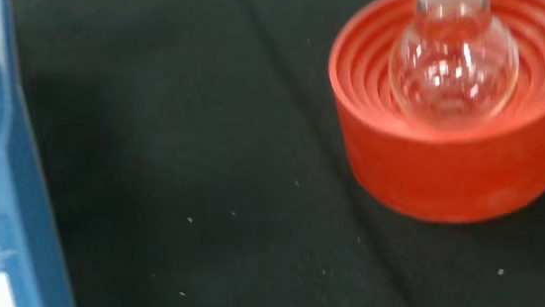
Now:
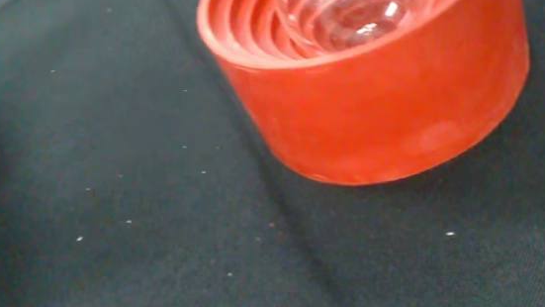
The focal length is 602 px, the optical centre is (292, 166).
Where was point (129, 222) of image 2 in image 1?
[233, 214]
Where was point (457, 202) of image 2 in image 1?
[507, 249]
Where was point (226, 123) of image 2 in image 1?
[315, 145]
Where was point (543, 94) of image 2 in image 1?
out of view
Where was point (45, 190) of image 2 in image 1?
[153, 171]
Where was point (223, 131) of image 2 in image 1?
[313, 151]
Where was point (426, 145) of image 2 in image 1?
[491, 203]
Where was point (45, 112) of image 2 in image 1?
[144, 98]
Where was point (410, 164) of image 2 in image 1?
[475, 214]
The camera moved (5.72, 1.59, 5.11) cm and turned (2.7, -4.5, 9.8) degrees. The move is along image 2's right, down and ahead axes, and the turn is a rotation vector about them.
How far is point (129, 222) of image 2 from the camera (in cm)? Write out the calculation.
Same point in image 1: (233, 214)
Lens distortion: small
Corrected for the turn = (233, 214) rotated by (-2.7, 4.5, -9.8) degrees = (292, 248)
Parallax in x = 292 − 129 = 163 px
Pixels from centre = 292 − 292 = 0 px
Depth = (focal length × move right − pixels from centre × move ahead) / parallax = (602 × 5.72 − 0 × 5.11) / 163 = (3443.44 − 0) / 163 = 3443.44 / 163 = 21.1 cm
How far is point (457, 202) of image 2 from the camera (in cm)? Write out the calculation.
Same point in image 1: (507, 249)
Lens distortion: small
Corrected for the turn = (507, 249) rotated by (-2.7, 4.5, -9.8) degrees = (577, 238)
Parallax in x = 577 − 457 = 120 px
Pixels from centre = 577 − 292 = 285 px
Depth = (focal length × move right − pixels from centre × move ahead) / parallax = (602 × 5.72 − 285 × 5.11) / 120 = (3443.44 − 1456.35) / 120 = 1987.09 / 120 = 16.6 cm
